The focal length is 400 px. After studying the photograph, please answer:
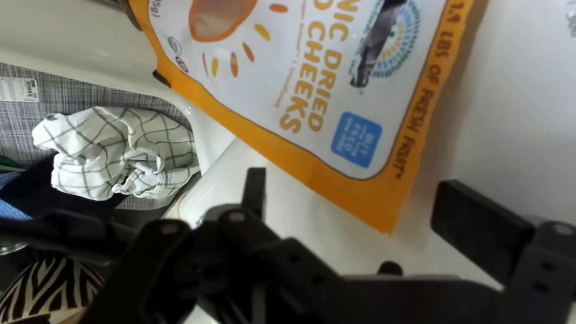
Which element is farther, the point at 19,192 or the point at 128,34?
the point at 19,192

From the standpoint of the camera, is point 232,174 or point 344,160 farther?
point 232,174

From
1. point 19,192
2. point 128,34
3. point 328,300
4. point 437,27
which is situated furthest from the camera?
point 19,192

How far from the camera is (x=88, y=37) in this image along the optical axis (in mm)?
313

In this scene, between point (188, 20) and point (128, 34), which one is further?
point (128, 34)

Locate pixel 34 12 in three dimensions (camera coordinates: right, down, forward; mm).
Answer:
(-185, -109, 287)

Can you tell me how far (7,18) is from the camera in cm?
28.3

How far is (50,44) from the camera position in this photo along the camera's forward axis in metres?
0.307

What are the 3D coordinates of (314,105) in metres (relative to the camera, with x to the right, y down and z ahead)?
(0.011, -0.024, 0.171)

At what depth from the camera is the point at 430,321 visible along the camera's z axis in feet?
0.280

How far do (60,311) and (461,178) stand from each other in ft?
3.924

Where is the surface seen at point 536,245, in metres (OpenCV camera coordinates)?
(0.063, 0.021, 0.101)

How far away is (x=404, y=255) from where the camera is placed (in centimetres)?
16.8

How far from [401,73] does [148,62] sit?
265mm

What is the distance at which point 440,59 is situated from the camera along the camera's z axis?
13.5cm

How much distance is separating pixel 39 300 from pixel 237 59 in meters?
1.142

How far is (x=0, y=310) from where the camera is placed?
1.038 metres

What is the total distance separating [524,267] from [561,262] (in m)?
0.010

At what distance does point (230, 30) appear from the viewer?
191 mm

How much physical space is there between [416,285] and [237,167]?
0.153m

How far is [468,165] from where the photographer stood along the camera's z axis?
5.74 inches

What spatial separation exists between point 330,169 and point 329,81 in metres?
0.037

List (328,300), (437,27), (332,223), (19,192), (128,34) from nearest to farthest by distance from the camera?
(328,300) → (437,27) → (332,223) → (128,34) → (19,192)
